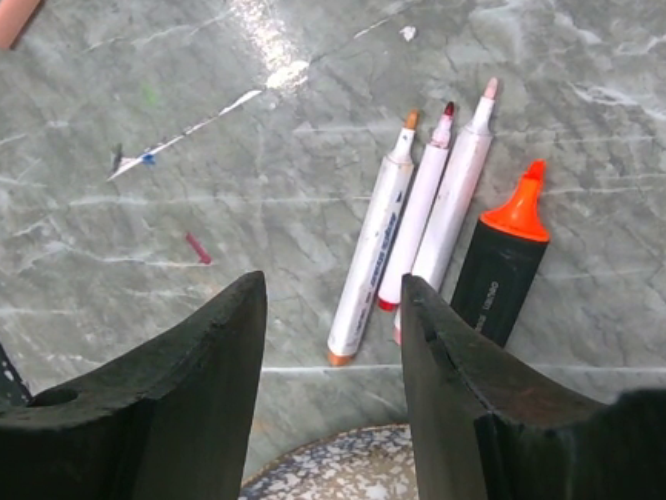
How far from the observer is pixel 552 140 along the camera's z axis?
224 mm

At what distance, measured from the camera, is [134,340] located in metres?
0.297

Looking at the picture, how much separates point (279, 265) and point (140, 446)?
0.649 feet

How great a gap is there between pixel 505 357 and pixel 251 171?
18.1cm

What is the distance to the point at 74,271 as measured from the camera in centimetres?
29.4

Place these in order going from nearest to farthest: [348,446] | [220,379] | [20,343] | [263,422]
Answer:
[220,379], [348,446], [263,422], [20,343]

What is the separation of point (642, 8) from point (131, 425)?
215 mm

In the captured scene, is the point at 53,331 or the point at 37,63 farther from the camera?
the point at 53,331

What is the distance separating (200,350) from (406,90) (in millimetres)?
162

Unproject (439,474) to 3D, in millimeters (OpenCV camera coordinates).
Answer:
(15, 31, 85)

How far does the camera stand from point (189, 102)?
10.00 inches

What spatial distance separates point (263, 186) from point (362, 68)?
6.5 cm

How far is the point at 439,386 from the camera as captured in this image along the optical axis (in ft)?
0.276

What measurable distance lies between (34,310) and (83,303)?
3.0 centimetres

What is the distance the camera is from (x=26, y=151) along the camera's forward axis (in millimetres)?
281

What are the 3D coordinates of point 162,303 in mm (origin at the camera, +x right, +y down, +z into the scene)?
(-80, 25, 287)

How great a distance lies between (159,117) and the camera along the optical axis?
0.260 m

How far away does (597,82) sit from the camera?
0.214 meters

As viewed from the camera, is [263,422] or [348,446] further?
[263,422]

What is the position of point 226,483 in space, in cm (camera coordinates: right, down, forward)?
(-1.9, 4.3, 11.4)

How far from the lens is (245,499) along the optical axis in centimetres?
28.7

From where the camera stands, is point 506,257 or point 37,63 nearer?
point 506,257

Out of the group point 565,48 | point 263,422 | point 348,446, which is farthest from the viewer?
point 263,422
